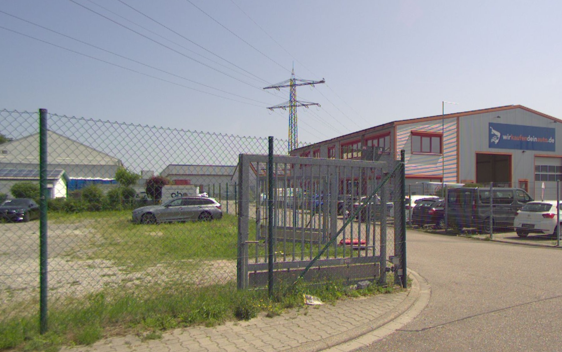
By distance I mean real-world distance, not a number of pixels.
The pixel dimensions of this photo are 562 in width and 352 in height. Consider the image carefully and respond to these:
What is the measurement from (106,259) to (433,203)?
44.9ft

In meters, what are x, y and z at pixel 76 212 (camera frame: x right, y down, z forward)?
(-14.44, 2.51, 29.41)

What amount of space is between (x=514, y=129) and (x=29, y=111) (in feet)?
126

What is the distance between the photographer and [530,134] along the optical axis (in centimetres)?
3523

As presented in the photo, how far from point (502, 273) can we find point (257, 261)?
5143mm

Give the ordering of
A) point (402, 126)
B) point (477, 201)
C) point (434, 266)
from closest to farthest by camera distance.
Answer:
point (434, 266) < point (477, 201) < point (402, 126)

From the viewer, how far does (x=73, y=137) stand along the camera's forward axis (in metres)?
66.0

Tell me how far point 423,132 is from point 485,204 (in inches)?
594

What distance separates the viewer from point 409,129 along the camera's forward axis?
3081 centimetres

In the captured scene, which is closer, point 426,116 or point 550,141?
point 426,116

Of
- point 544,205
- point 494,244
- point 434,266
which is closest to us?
point 434,266

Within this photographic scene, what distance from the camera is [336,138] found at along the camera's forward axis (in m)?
38.9

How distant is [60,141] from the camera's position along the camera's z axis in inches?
2564

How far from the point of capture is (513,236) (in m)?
14.3

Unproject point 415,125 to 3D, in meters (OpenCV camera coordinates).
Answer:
(10.45, -3.74, 31.04)

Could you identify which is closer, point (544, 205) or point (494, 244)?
point (494, 244)

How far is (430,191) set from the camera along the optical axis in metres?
22.4

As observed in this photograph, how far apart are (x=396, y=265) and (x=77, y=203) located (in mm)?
29558

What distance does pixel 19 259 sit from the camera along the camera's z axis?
35.6ft

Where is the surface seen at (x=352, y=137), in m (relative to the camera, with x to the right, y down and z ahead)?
(6.40, -3.26, 35.90)

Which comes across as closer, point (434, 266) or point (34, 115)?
point (34, 115)

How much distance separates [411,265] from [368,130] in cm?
2615

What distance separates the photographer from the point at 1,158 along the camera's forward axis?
62.6 metres
